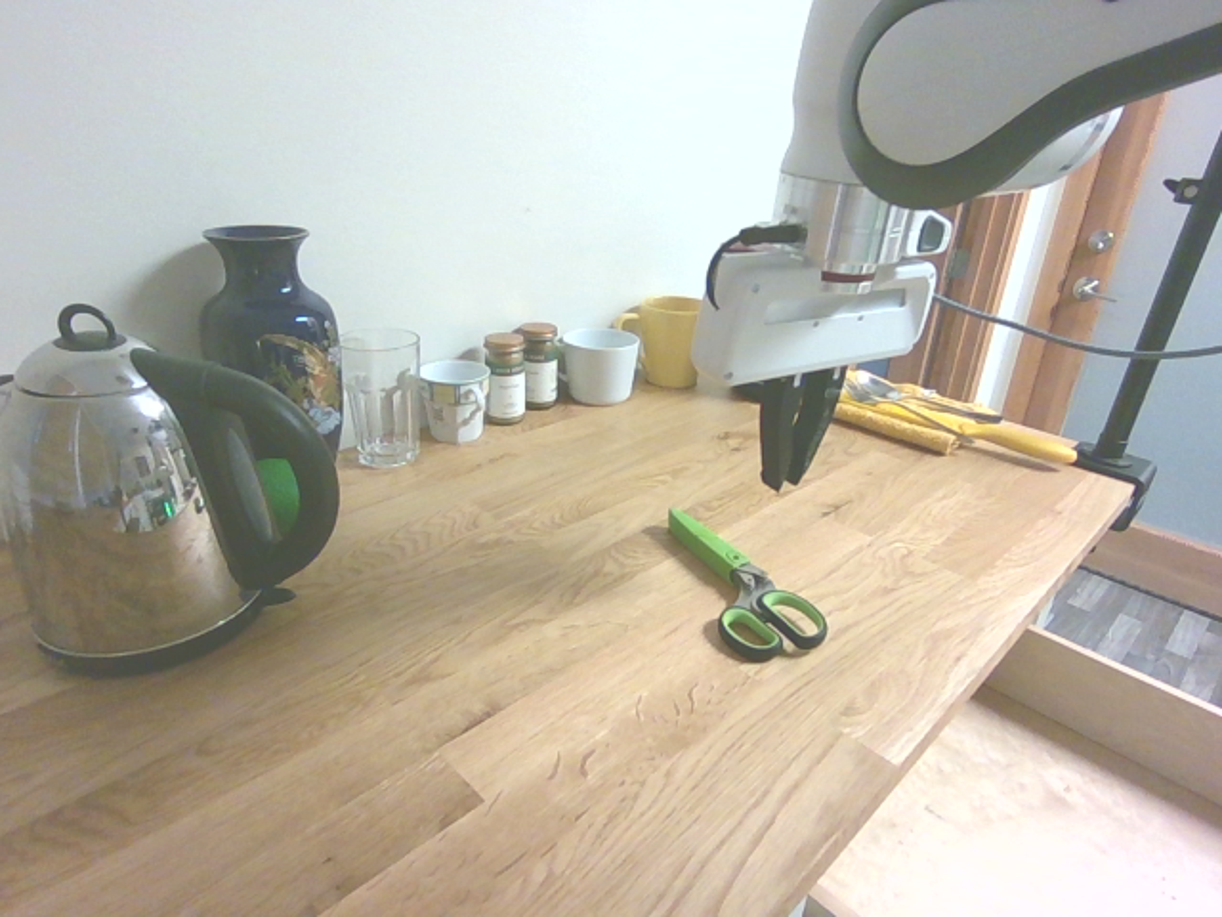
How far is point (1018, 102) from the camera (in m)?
0.306
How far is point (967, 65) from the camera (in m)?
0.308
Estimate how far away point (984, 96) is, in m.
0.309
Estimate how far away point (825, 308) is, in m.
0.499
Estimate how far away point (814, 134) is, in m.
0.449
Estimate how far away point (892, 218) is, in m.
0.455
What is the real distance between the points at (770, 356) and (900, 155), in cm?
16.7
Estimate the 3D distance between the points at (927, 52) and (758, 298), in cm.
16.7
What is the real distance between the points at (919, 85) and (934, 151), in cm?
2.8
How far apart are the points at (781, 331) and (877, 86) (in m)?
0.172
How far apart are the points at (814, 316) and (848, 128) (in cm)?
15.1
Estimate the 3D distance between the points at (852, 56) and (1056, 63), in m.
0.092
